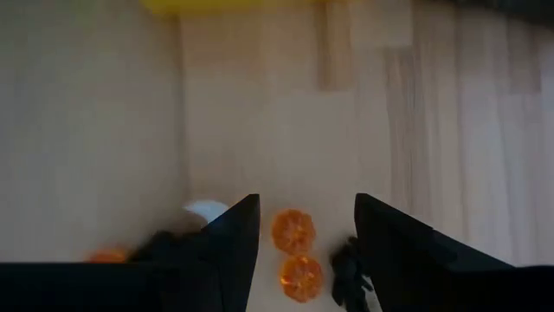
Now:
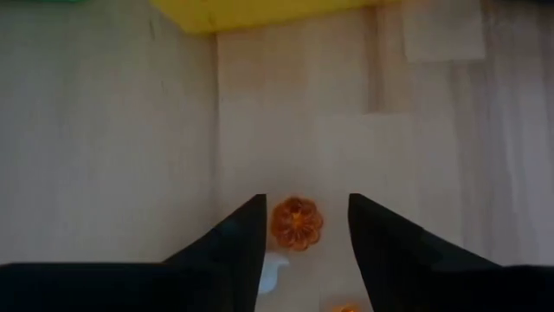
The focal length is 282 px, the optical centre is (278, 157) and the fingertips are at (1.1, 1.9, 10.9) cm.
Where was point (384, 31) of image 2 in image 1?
[332, 17]
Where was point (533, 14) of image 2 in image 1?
[451, 10]
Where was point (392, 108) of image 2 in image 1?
[337, 87]
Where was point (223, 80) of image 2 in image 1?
[187, 60]
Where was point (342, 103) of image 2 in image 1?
[295, 82]
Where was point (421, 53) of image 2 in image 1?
[362, 39]
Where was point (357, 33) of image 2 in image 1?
[309, 19]
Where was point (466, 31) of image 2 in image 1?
[398, 20]
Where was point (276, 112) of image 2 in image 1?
[237, 90]
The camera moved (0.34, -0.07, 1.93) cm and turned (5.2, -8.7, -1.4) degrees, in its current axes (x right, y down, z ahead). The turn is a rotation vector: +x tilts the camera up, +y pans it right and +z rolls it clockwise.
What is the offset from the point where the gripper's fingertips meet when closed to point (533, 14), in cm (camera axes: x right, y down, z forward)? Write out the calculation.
Match in image 1: (451, 10)
Lens distortion: small
Corrected for the turn = (451, 10) rotated by (-5.2, 8.7, 1.4) degrees = (510, 32)
Parallax in x = 510 - 533 = -23 px
Pixels from centre = 510 - 278 = 232 px
Depth = (focal length * move right - pixels from centre * move ahead) / parallax = (282 * 0.34 - 232 * 1.93) / (-23) = (95.88 - 447.76) / (-23) = -351.88 / (-23) = 15.3 cm
Right of the camera ~ 14.0 cm
Down from the camera ~ -7.8 cm
Offset = (right, down, depth) - fingertips = (14.0, -7.8, 15.3) - (1.1, 1.9, 10.9) = (12.9, -9.7, 4.4) cm
Between the fingers? no
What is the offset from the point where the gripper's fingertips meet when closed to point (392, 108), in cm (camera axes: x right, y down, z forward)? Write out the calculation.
Match in image 1: (337, 87)
Lens distortion: small
Corrected for the turn = (337, 87) rotated by (-5.2, 8.7, 1.4) degrees = (383, 113)
Parallax in x = 383 - 392 = -9 px, too small to triangulate
Estimated depth ~ 13.6 cm
Right of the camera = (x - centre x) * depth / focal length = (392 - 278) * 13.6 / 282 = 5.5 cm
Down from the camera = (y - centre y) * depth / focal length = (108 - 157) * 13.6 / 282 = -2.4 cm
Offset = (right, down, depth) - fingertips = (5.5, -2.4, 13.6) - (1.1, 1.9, 10.9) = (4.4, -4.3, 2.7) cm
Between the fingers? no
